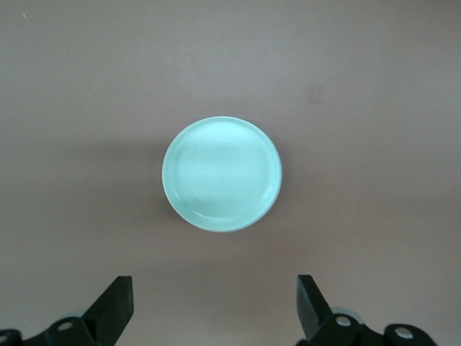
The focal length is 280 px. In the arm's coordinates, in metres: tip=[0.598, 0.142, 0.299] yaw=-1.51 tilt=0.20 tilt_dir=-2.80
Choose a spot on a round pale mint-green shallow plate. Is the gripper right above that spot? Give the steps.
Round pale mint-green shallow plate: pixel (221, 169)
Where the gripper would land: (215, 165)
Gap right in the image: about 0.009 m
Gap up in the image: about -0.007 m
Image right, in the arm's axes = (cos(yaw), sin(yaw)) = (cos(-1.51), sin(-1.51)) = (0.061, -0.998)
Image up, in the arm's axes = (-sin(yaw), cos(yaw)) = (0.998, 0.061)
Move = gap right * image right + gap up * image up = 0.009 * (0.061, -0.998) + (-0.007) * (0.998, 0.061) = (-0.006, -0.009) m
Target = tip + move = (0.598, 0.142) + (-0.006, -0.009) = (0.592, 0.133) m
Distance to move = sqrt((-0.006)^2 + (-0.009)^2) = 0.011 m
Lined up (within 0.02 m)? 0.011 < 0.02, so yes
